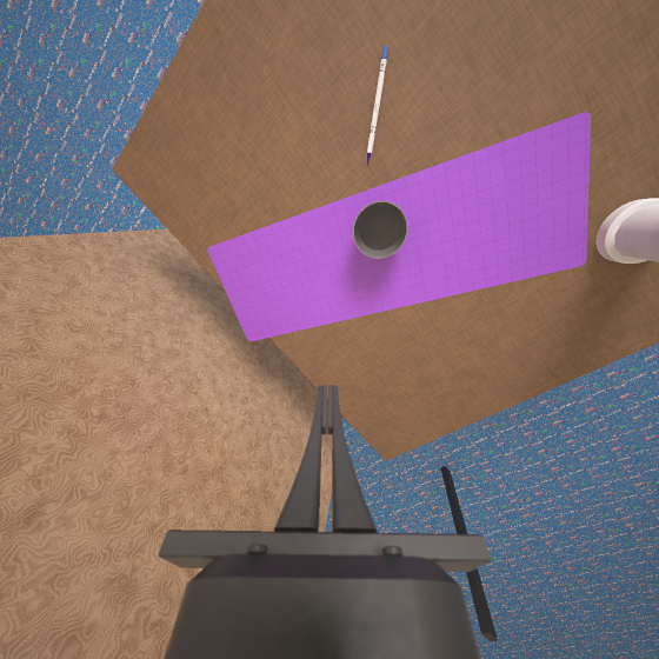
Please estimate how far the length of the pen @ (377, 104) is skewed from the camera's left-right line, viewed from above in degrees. 83
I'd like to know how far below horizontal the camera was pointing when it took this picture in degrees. 65
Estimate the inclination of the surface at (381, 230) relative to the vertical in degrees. 90
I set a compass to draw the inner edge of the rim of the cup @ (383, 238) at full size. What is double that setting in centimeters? 7.9
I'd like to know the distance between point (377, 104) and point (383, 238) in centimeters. 18.8
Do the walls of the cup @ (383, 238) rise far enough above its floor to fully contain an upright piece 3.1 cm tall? yes
